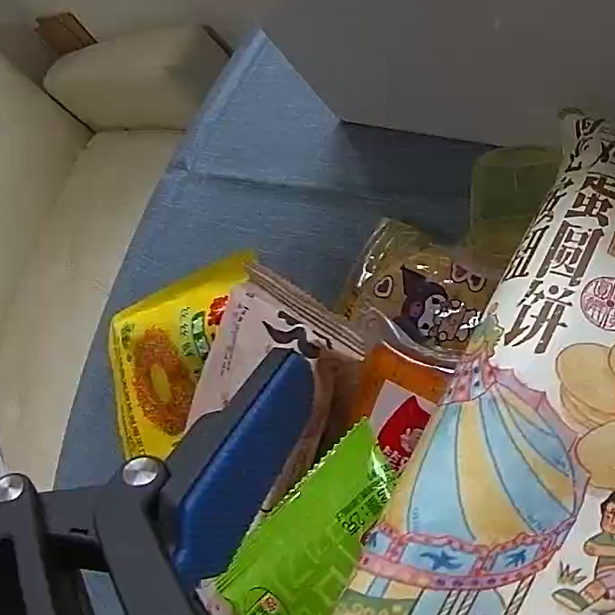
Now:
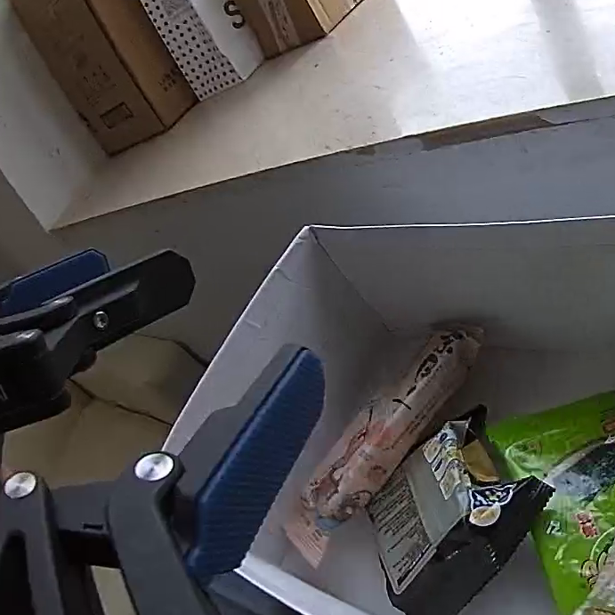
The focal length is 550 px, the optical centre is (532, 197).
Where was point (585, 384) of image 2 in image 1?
out of view
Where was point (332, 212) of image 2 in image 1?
out of view
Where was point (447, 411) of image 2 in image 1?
out of view
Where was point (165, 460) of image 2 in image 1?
on the gripper
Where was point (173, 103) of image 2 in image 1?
out of view
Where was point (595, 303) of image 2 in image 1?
out of view
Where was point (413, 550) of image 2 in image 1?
out of view
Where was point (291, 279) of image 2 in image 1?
out of view
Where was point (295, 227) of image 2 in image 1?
out of view
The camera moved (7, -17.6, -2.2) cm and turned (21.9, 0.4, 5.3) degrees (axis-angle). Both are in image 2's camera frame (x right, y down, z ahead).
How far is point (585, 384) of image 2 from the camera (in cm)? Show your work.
Same point in image 1: out of view, so can't triangulate
Depth ≈ 31.5 cm
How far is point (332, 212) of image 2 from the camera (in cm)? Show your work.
Same point in image 1: out of view, so can't triangulate
Depth ≈ 42.7 cm
